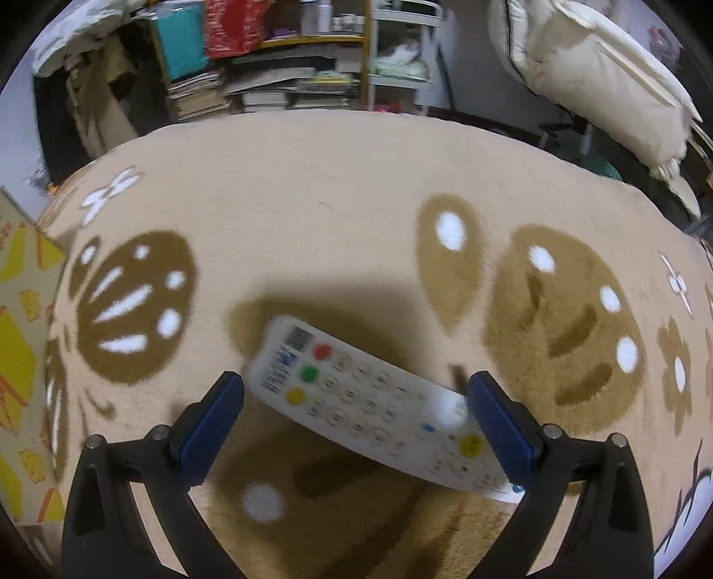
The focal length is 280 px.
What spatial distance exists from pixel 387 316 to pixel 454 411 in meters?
0.060

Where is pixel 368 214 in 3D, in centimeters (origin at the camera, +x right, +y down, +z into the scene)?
(0.8, -5.2, 17.3)

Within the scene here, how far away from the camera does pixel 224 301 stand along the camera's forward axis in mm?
142

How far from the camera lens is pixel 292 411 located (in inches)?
4.47

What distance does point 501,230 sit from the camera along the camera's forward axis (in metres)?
0.169

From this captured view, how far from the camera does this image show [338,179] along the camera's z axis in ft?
0.624

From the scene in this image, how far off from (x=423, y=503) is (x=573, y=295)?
0.521ft

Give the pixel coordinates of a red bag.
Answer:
[232, 24]

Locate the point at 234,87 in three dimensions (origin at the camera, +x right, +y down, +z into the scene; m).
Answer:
(-0.406, -0.693, 0.655)

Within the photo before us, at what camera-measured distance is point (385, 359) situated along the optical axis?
0.428ft

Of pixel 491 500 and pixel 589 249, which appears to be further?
pixel 589 249

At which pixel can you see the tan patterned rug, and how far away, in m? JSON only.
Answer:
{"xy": [338, 187], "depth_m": 0.186}

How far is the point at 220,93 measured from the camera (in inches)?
25.43

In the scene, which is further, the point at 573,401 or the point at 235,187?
the point at 235,187

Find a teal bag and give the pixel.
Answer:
(180,38)

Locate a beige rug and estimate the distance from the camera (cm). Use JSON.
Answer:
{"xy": [338, 214], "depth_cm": 17.3}

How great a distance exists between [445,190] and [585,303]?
134 millimetres

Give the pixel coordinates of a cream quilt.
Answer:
(592, 84)

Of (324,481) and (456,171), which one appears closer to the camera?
(324,481)

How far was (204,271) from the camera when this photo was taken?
0.494 ft

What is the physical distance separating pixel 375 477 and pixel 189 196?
0.228 metres

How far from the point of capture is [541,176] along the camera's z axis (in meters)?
0.218
